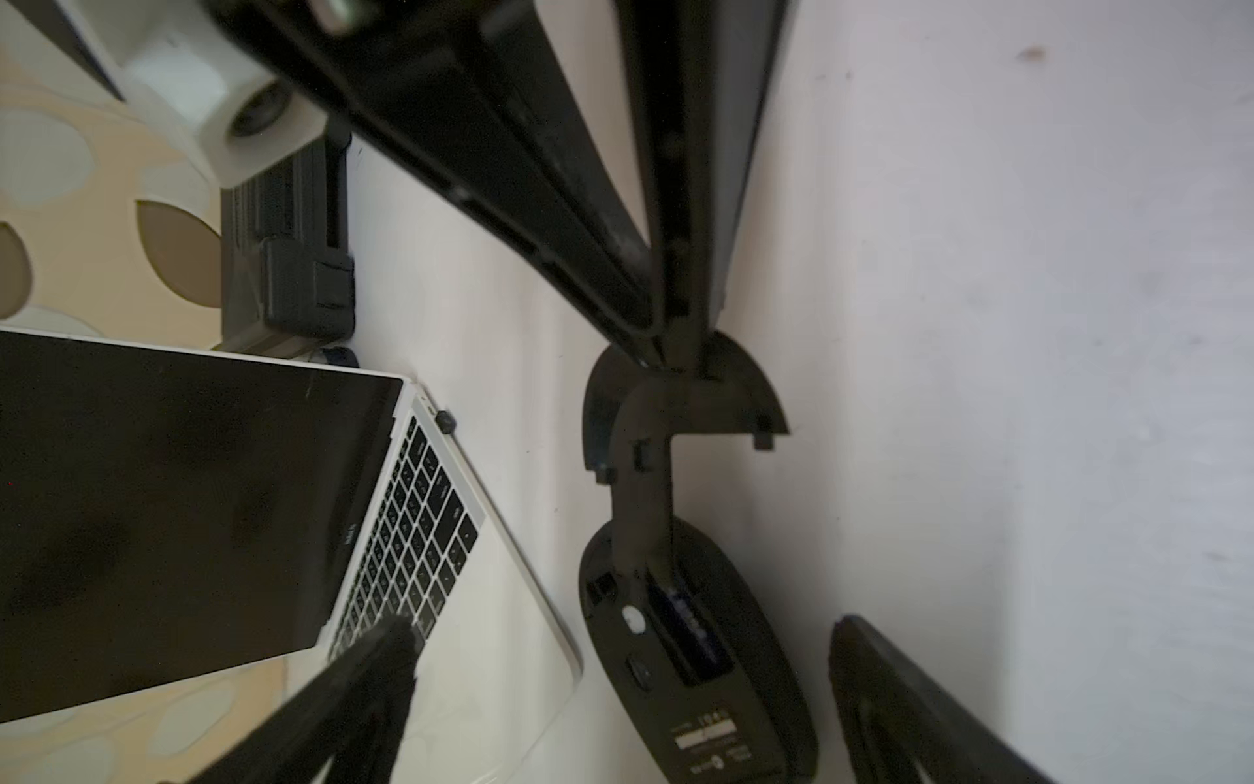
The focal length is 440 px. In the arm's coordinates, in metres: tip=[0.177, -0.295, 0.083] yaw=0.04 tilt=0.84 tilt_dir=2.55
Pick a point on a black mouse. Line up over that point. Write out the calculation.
Black mouse: at (684, 645)
Where the gripper would land: (766, 547)
Gap right in the image ≈ -0.014 m
Gap up in the image ≈ -0.023 m
Image right, in the arm's axes = (cos(yaw), sin(yaw)) = (cos(0.04), sin(0.04)) = (0.999, 0.040)
Image up, in the arm's axes = (-sin(yaw), cos(yaw)) = (-0.040, 0.999)
Move = gap right * image right + gap up * image up = -0.014 * (0.999, 0.040) + (-0.023) * (-0.040, 0.999) = (-0.013, -0.024) m
Target = tip + move = (0.177, -0.295) + (-0.013, -0.024) = (0.164, -0.319) m
Distance to move = sqrt((-0.013)^2 + (-0.024)^2) = 0.027 m
Lined up before the move (within 0.02 m)? 0.027 >= 0.02, so no
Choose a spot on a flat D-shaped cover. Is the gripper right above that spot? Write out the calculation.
Flat D-shaped cover: at (684, 406)
Where the gripper would land: (766, 547)
Gap right in the image ≈ 0.004 m
Gap up in the image ≈ 0.047 m
Image right, in the arm's axes = (cos(yaw), sin(yaw)) = (cos(0.04), sin(0.04)) = (0.999, 0.040)
Image up, in the arm's axes = (-sin(yaw), cos(yaw)) = (-0.040, 0.999)
Move = gap right * image right + gap up * image up = 0.004 * (0.999, 0.040) + 0.047 * (-0.040, 0.999) = (0.002, 0.047) m
Target = tip + move = (0.177, -0.295) + (0.002, 0.047) = (0.179, -0.248) m
Distance to move = sqrt(0.002^2 + 0.047^2) = 0.047 m
Lined up (within 0.02 m)? 0.047 >= 0.02, so no
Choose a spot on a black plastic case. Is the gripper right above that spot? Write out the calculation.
Black plastic case: at (285, 272)
Where the gripper would land: (766, 547)
Gap right in the image ≈ -0.361 m
Gap up in the image ≈ 0.135 m
Image right, in the arm's axes = (cos(yaw), sin(yaw)) = (cos(0.04), sin(0.04)) = (0.999, 0.040)
Image up, in the arm's axes = (-sin(yaw), cos(yaw)) = (-0.040, 0.999)
Move = gap right * image right + gap up * image up = -0.361 * (0.999, 0.040) + 0.135 * (-0.040, 0.999) = (-0.366, 0.120) m
Target = tip + move = (0.177, -0.295) + (-0.366, 0.120) = (-0.189, -0.175) m
Distance to move = sqrt((-0.366)^2 + 0.120^2) = 0.385 m
Lined up (within 0.02 m)? 0.385 >= 0.02, so no
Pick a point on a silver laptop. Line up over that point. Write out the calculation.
Silver laptop: at (475, 645)
Where the gripper would land: (766, 547)
Gap right in the image ≈ -0.170 m
Gap up in the image ≈ -0.088 m
Image right, in the arm's axes = (cos(yaw), sin(yaw)) = (cos(0.04), sin(0.04)) = (0.999, 0.040)
Image up, in the arm's axes = (-sin(yaw), cos(yaw)) = (-0.040, 0.999)
Move = gap right * image right + gap up * image up = -0.170 * (0.999, 0.040) + (-0.088) * (-0.040, 0.999) = (-0.166, -0.095) m
Target = tip + move = (0.177, -0.295) + (-0.166, -0.095) = (0.011, -0.390) m
Distance to move = sqrt((-0.166)^2 + (-0.095)^2) = 0.191 m
Lined up before the move (within 0.02 m)? 0.191 >= 0.02, so no
